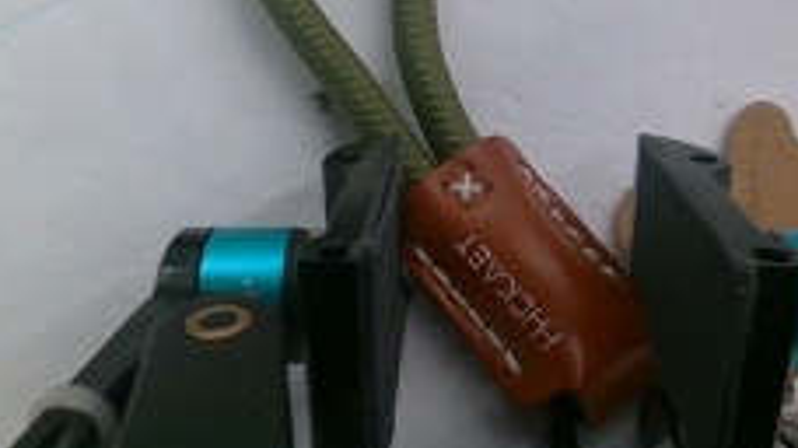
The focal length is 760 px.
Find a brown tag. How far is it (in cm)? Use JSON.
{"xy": [530, 288], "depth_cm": 9.2}
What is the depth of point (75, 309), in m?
0.10
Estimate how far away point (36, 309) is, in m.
0.10
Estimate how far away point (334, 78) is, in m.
0.12
